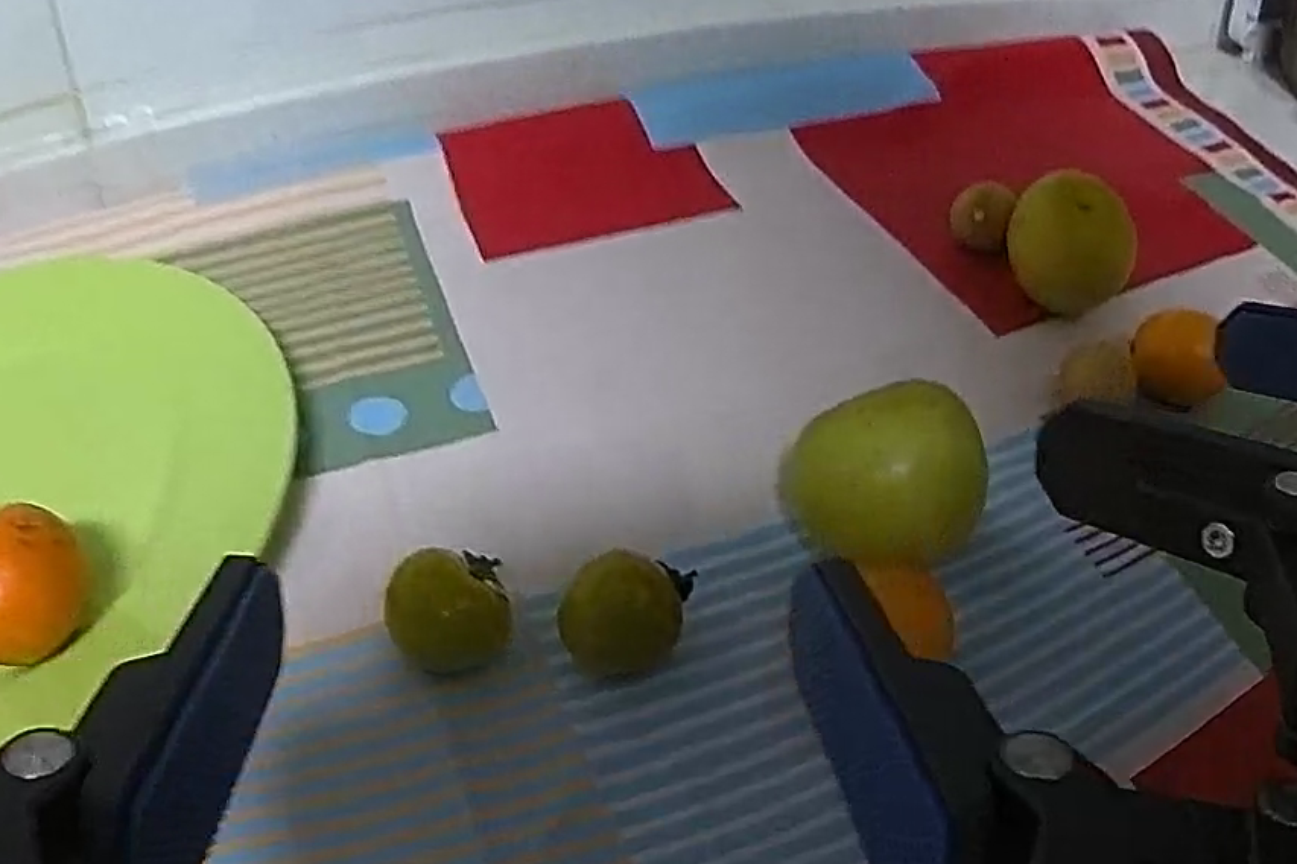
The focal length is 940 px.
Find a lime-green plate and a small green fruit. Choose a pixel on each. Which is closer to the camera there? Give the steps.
Lime-green plate: pixel (110, 391), depth ≈ 28.4 cm
Small green fruit: pixel (449, 612), depth ≈ 20.0 cm
Depths: 20.0 < 28.4
Answer: small green fruit
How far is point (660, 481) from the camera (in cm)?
25.6
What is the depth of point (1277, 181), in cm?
37.6
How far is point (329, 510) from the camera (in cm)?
25.3
